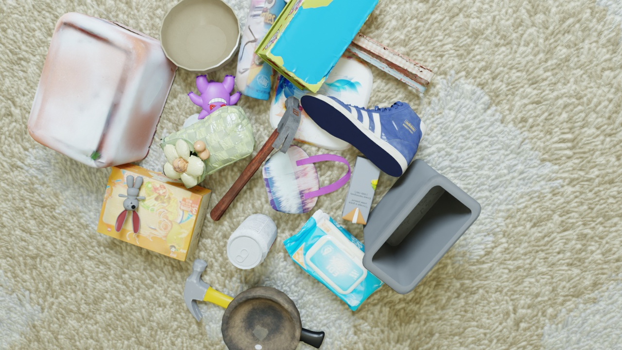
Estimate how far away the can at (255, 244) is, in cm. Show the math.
Opposite edges: (266, 215), (235, 266)
Real span ~ 11.8 cm
Span in the image = sqrt((266 - 235)**2 + (266 - 215)**2) = 60 px
Focal length ~ 450 px
Distance = focal length * real span / span in the image = 450 * 11.8 / 60 = 88.5 cm
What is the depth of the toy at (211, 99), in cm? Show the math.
Opposite edges: (189, 96), (234, 77)
Real span ~ 9.7 cm
Span in the image = sqrt((234 - 189)**2 + (96 - 77)**2) = 49 px
Distance = focal length * real span / span in the image = 450 * 9.7 / 49 = 89.1 cm
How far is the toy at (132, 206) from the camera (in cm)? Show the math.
Opposite edges: (141, 176), (134, 233)
Real span ~ 11.1 cm
Span in the image = sqrt((141 - 134)**2 + (233 - 176)**2) = 57 px
Distance = focal length * real span / span in the image = 450 * 11.1 / 57 = 87.6 cm
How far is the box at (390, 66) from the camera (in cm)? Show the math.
Opposite edges: (353, 39), (429, 83)
Real span ~ 16.5 cm
Span in the image = sqrt((429 - 353)**2 + (83 - 39)**2) = 88 px
Distance = focal length * real span / span in the image = 450 * 16.5 / 88 = 84.4 cm
